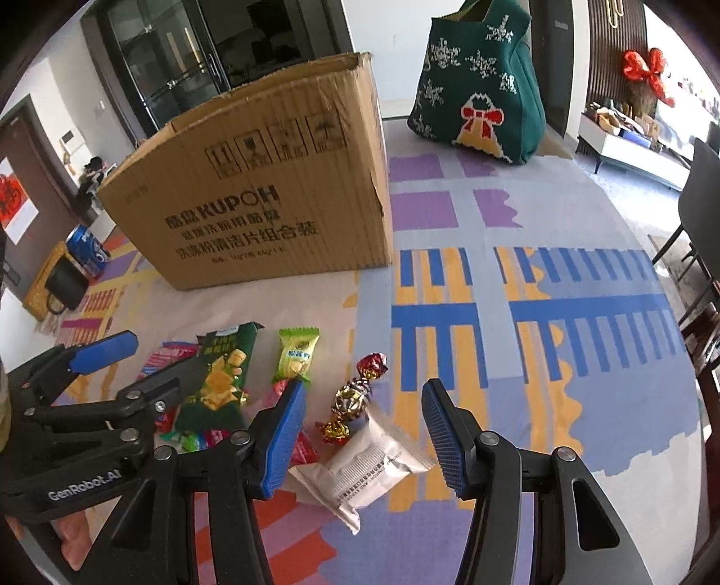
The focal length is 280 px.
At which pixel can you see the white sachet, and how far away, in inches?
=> (367, 464), 4.8 inches
